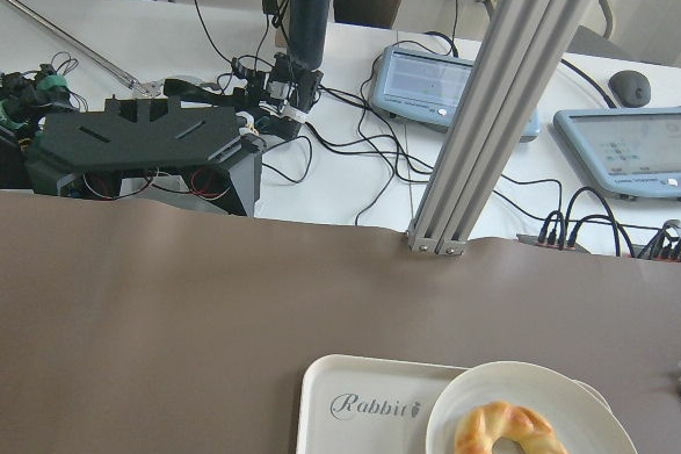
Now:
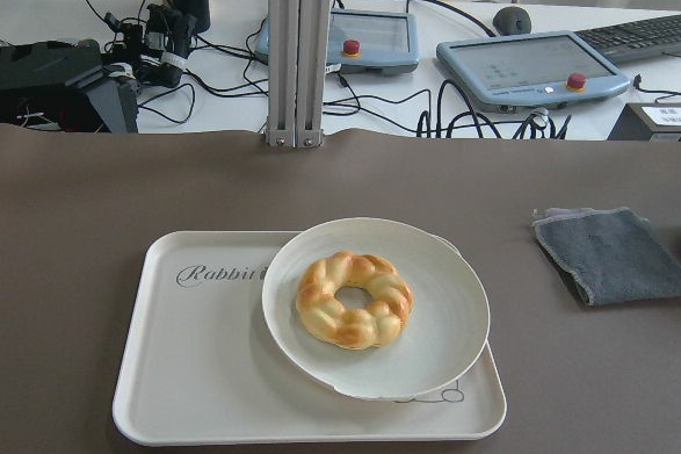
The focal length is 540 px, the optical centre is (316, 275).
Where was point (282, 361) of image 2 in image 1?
out of view
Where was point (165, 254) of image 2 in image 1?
[318, 378]
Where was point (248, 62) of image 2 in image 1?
[363, 112]
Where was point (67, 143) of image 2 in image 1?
[210, 226]
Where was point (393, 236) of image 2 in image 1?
[546, 383]
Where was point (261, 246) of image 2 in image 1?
[410, 377]
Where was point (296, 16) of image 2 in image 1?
[475, 149]
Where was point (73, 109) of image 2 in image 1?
[209, 180]
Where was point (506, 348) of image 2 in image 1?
out of view
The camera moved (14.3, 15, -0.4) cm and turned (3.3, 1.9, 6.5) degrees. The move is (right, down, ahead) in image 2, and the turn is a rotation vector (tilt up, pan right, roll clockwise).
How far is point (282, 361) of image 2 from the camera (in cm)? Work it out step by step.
In image 1: out of view, so can't triangulate
Depth by eye ≈ 45.6 cm
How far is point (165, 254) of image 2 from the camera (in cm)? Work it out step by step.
In image 1: (318, 378)
Lens distortion: small
Without the rotation = (318, 378) rotated by (-3.3, -1.9, -6.5) degrees = (314, 411)
Parallax in y = 411 − 254 = 157 px
Pixels from centre = 411 − 275 = 136 px
Depth = (focal length × move down − pixels from centre × move ahead) / parallax = (540 × 15 − 136 × (-0.4)) / 157 = (8100 − (-54.4)) / 157 = 8154.4 / 157 = 51.9 cm
